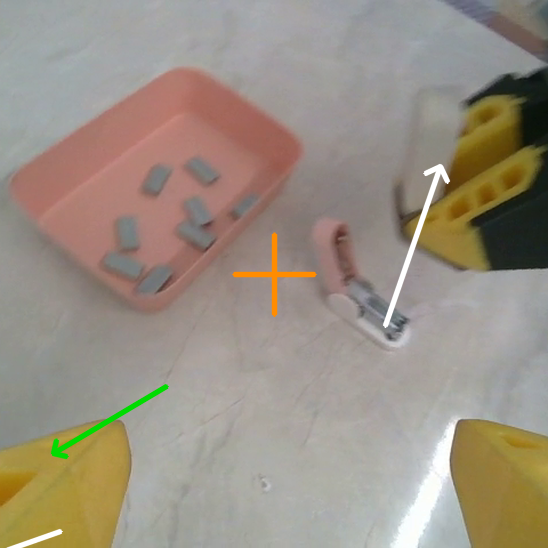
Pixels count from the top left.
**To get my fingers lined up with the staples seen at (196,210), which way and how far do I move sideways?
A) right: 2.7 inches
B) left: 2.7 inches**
B

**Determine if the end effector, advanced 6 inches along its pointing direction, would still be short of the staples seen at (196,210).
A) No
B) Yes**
B

